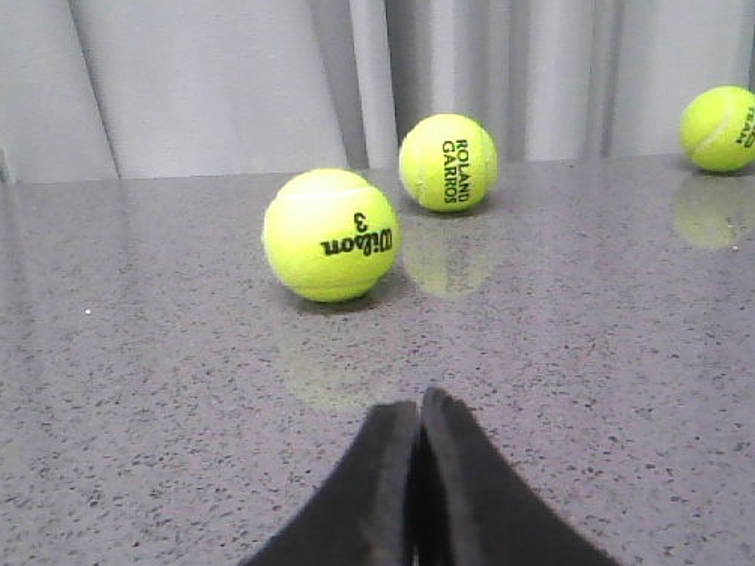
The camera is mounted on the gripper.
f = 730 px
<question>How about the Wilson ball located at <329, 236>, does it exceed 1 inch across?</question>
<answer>Yes</answer>
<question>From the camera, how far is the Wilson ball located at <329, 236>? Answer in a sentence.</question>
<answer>The estimated depth of the Wilson ball located at <329, 236> from the camera is 13.6 inches.</answer>
